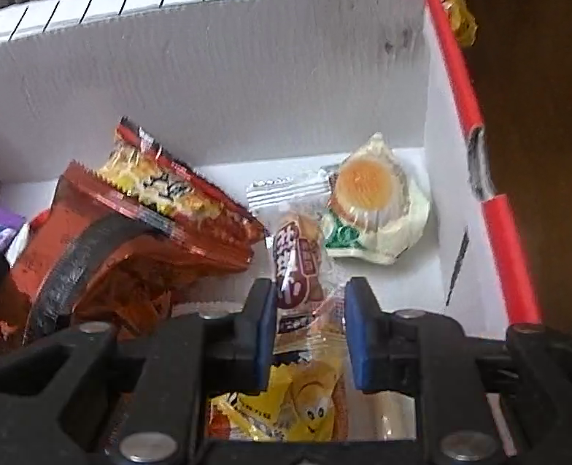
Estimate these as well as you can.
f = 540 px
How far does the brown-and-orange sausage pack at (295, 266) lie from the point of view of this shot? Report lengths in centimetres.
14.6
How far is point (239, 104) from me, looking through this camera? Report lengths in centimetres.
27.2
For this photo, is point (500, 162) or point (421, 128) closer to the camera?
point (421, 128)
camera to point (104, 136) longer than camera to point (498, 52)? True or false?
false
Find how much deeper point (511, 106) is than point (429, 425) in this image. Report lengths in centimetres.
120.7
